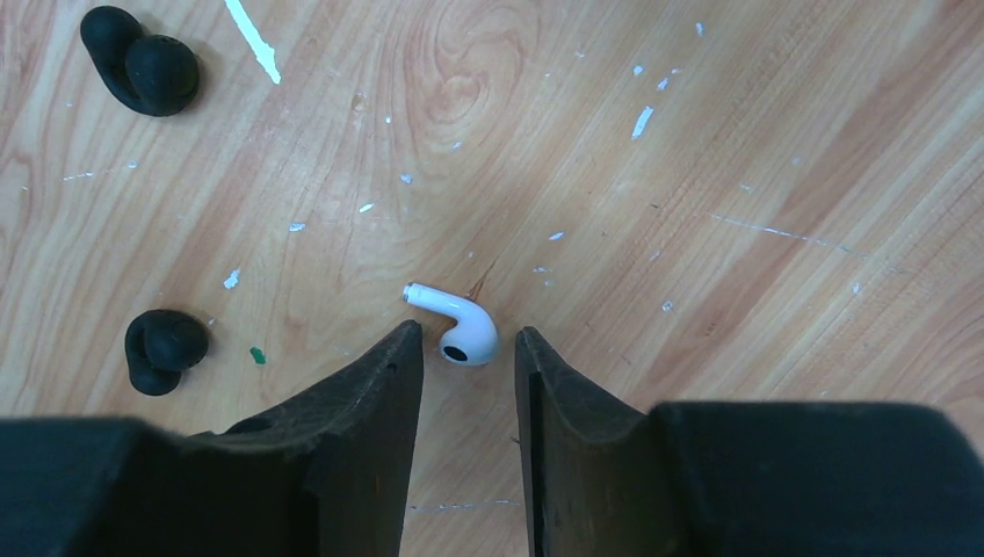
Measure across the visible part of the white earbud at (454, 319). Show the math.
True size ≈ 2.7 cm
Opposite edges: (433, 287), (485, 363)
Size in pixels = √((485 - 433)² + (363 - 287)²) = 92 px
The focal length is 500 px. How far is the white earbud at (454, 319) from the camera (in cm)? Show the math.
Depth = focal length × true size / size in pixels = 500 × 2.7 / 92 = 14.7 cm
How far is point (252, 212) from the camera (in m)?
0.141
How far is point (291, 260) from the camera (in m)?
0.145
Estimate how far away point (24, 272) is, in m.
0.146
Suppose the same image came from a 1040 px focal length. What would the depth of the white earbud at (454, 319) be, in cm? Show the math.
Depth = focal length × true size / size in pixels = 1040 × 2.7 / 92 = 30.5 cm
